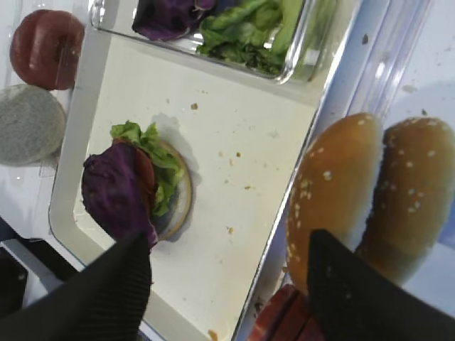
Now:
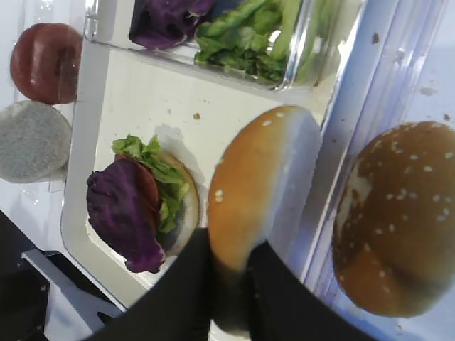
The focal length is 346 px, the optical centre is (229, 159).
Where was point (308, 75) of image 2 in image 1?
[303, 70]
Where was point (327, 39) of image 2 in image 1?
[322, 37]
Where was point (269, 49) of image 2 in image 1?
[267, 45]
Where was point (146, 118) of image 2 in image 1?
[143, 107]
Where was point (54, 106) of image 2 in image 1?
[50, 92]
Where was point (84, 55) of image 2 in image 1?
[86, 43]
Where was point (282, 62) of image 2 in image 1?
[281, 57]
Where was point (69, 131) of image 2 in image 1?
[63, 117]
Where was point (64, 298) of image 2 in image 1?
[42, 287]
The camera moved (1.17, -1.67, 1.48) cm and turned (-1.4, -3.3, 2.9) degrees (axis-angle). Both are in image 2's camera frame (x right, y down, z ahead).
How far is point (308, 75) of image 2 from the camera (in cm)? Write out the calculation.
In image 1: (303, 70)
Lens distortion: small
Without the rotation = (303, 70) rotated by (1.4, 3.3, -2.9) degrees = (320, 55)
Shift in y = 55 - 75 = -20 px
Pixels from centre = 55 - 159 = -104 px
Depth = (focal length · move down - pixels from centre · move ahead) / shift = (346 · (-1.67) - (-104) · 1.48) / (-20) = (-577.82 - (-153.92)) / (-20) = -423.9 / (-20) = 21.2 cm
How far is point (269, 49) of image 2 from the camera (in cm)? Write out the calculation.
In image 1: (267, 45)
Lens distortion: small
Without the rotation = (267, 45) rotated by (1.4, 3.3, -2.9) degrees = (282, 32)
Shift in y = 32 - 49 = -17 px
Pixels from centre = 32 - 159 = -127 px
Depth = (focal length · move down - pixels from centre · move ahead) / shift = (346 · (-1.67) - (-127) · 1.48) / (-17) = (-577.82 - (-187.96)) / (-17) = -389.86 / (-17) = 22.9 cm
